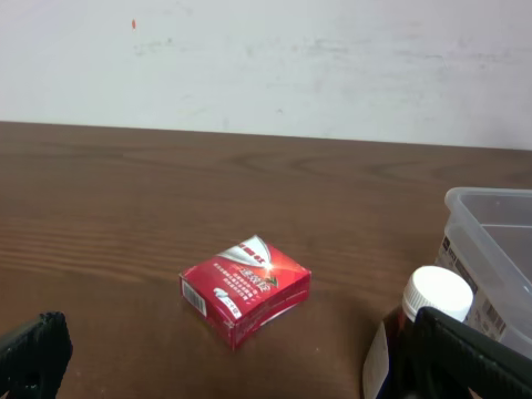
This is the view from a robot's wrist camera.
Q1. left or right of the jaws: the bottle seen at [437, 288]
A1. right

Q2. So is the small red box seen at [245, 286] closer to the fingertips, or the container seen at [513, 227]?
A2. the small red box

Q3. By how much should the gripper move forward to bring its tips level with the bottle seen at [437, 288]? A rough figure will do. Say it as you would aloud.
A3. seventy-four millimetres

